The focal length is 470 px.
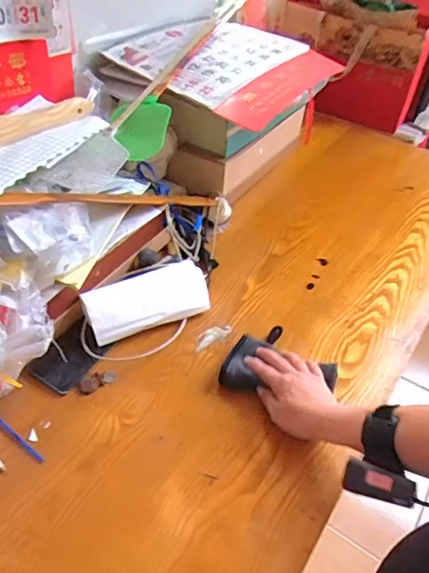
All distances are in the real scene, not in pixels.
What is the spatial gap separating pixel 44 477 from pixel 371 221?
73.5 centimetres

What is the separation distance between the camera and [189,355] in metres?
0.691

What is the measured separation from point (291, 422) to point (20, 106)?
61.1 centimetres

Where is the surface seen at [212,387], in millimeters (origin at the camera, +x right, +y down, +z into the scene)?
(-3, 142, 662)

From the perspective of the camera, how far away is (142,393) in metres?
0.639

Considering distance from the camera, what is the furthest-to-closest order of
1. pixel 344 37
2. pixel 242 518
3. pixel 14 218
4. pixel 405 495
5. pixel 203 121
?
pixel 344 37
pixel 203 121
pixel 14 218
pixel 242 518
pixel 405 495

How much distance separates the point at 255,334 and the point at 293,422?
0.185 m

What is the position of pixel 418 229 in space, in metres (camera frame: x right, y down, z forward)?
(0.400, -0.112, 0.951)

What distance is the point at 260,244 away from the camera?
2.932 feet

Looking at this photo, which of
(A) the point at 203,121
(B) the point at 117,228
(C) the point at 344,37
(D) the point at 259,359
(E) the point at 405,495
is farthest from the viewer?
(C) the point at 344,37

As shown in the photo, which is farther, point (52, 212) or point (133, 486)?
point (52, 212)

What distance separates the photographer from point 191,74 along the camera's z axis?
2.784ft

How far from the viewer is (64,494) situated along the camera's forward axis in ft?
1.740

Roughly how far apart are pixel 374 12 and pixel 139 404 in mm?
1029

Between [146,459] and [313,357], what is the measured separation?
0.284 metres

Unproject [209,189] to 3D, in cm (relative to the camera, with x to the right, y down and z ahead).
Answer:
(-1.0, -18.6, 91.3)

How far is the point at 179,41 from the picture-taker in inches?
36.27

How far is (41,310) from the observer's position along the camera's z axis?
0.607 meters

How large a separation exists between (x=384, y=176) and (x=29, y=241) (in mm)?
806

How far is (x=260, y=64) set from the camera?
0.905 m

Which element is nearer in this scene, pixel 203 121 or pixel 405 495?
pixel 405 495

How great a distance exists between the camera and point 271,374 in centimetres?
62.4

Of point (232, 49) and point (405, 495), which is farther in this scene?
point (232, 49)
